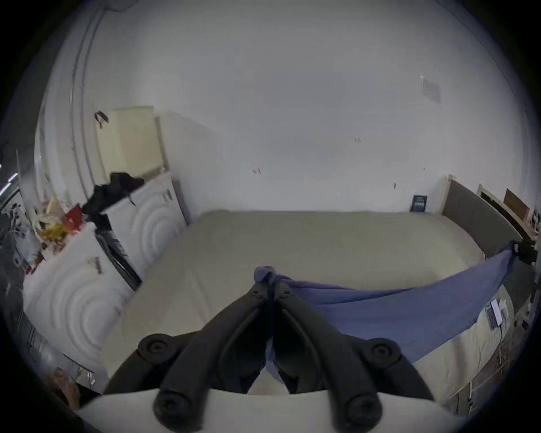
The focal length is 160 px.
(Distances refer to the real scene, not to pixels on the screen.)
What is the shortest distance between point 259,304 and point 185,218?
1414 mm

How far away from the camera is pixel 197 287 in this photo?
0.555 m

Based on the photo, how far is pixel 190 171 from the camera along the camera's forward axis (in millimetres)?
1063

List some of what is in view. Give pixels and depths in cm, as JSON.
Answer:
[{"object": "bed", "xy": [307, 242], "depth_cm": 77.0}]

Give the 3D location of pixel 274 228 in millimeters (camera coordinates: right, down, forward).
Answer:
(20, 62, 904)

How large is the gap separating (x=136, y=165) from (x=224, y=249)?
746mm

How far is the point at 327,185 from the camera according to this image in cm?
100.4

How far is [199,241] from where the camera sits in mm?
822

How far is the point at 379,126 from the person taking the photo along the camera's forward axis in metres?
0.756

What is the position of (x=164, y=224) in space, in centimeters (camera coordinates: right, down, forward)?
(-69.8, 5.0, 90.3)

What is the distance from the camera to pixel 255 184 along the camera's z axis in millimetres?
1064

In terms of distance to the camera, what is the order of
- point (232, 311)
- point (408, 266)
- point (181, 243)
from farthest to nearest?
point (181, 243), point (408, 266), point (232, 311)

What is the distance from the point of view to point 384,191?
95.8 centimetres

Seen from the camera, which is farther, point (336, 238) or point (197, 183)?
point (197, 183)

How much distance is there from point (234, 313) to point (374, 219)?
1.093 metres

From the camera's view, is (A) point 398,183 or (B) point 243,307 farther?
(A) point 398,183

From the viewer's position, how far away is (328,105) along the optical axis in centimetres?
75.4

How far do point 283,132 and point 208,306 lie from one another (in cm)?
96.1
